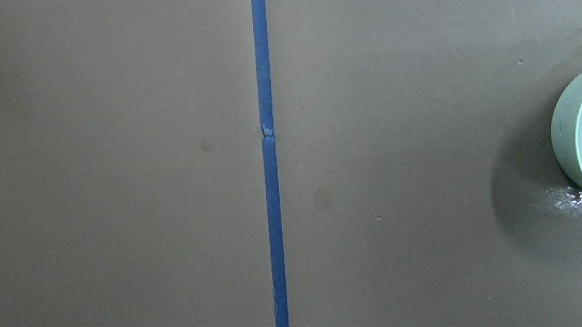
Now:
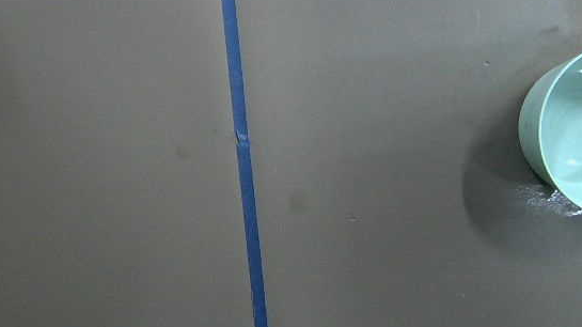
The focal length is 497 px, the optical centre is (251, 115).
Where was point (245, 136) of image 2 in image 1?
[270, 131]
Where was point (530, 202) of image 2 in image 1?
[559, 204]
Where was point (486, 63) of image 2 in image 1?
[519, 62]
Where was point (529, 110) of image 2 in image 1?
[563, 111]
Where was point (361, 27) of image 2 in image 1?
[393, 21]
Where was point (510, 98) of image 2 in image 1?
[544, 98]
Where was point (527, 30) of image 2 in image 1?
[562, 29]
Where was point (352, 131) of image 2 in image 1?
[381, 129]
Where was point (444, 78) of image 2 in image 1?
[477, 76]
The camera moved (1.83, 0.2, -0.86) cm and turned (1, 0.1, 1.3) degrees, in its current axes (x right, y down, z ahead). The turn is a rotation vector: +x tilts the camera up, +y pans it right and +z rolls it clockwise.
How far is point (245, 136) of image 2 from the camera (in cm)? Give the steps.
In image 1: (270, 131)
Lens distortion: small
Without the rotation = (270, 131) rotated by (-1, -0.1, -1.3) degrees = (270, 139)
Disparity in x = 270 − 245 = 25 px
Pixels from centre = 270 − 251 = 19 px
Depth = (focal length × move right − pixels from centre × move ahead) ÷ disparity = (497 × 1.83 − 19 × (-0.86)) ÷ 25 = (909.51 − (-16.34)) ÷ 25 = 925.85 ÷ 25 = 37.0 cm
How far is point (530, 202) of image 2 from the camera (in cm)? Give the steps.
In image 1: (559, 204)
Lens distortion: small
Without the rotation = (559, 204) rotated by (-1, -0.1, -1.3) degrees = (561, 206)
Disparity in x = 561 − 530 = 31 px
Pixels from centre = 561 − 251 = 310 px
Depth = (focal length × move right − pixels from centre × move ahead) ÷ disparity = (497 × 1.83 − 310 × (-0.86)) ÷ 31 = (909.51 − (-266.6)) ÷ 31 = 1176.11 ÷ 31 = 37.9 cm
